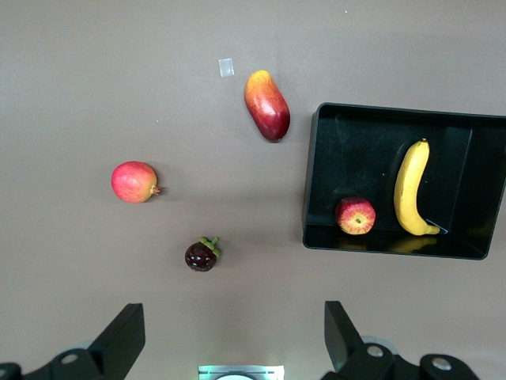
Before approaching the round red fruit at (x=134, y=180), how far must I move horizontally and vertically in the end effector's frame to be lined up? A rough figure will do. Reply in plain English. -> Aligning the claw with the round red fruit at (x=134, y=180) in the tool frame takes 0.20 m left and 0.05 m up.
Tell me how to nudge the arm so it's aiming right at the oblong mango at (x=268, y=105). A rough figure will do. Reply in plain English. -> Jog 0.03 m right and 0.18 m up.
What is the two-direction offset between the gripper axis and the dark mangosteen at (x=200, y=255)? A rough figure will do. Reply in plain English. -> It's 0.10 m left and 0.09 m down in the gripper's frame.
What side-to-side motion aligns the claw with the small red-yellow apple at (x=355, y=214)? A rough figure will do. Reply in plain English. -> Roughly 0.19 m right.
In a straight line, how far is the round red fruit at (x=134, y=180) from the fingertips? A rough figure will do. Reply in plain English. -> Estimated at 0.43 m.
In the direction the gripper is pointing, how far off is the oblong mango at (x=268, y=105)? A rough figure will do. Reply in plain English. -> Still 0.37 m.
